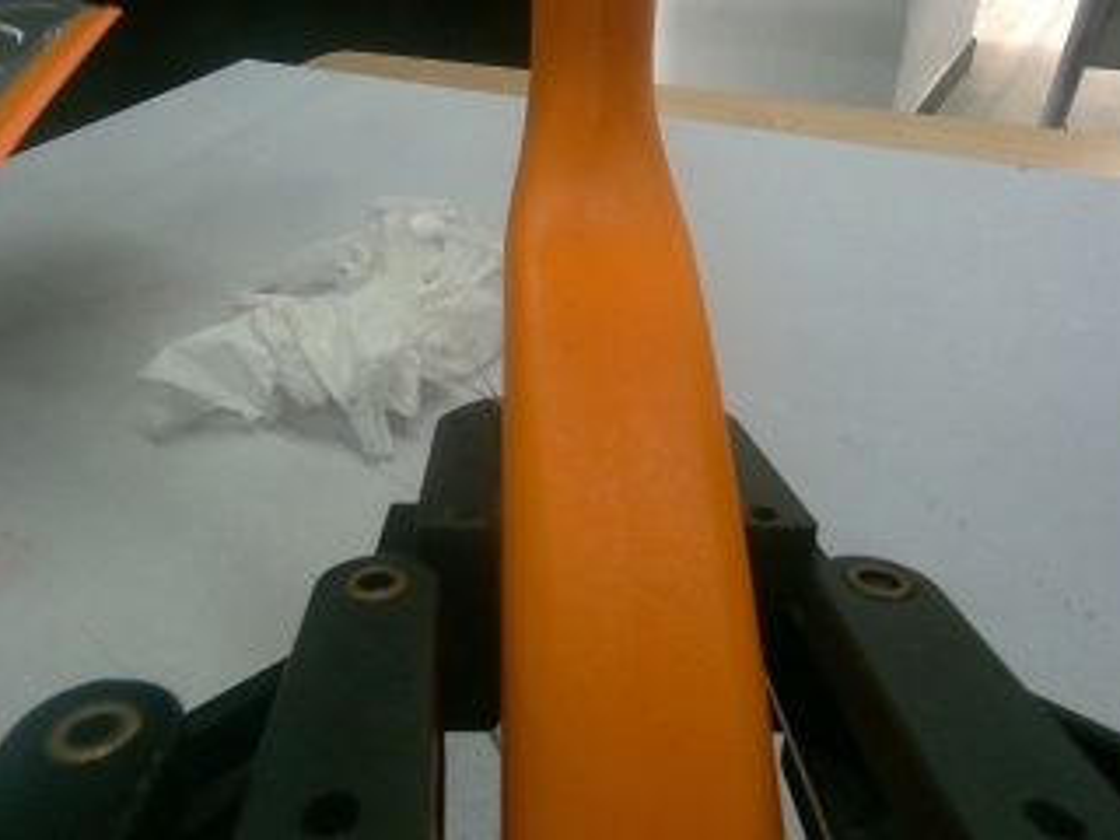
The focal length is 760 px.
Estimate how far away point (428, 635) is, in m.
0.065
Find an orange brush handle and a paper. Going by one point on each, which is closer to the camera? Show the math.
Orange brush handle: at (635, 691), depth ≈ 6.5 cm
Paper: at (372, 316), depth ≈ 26.3 cm
Compare the depths: 6.5 < 26.3
Closer to the camera: orange brush handle
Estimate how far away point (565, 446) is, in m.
0.079
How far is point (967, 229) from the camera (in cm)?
31.9
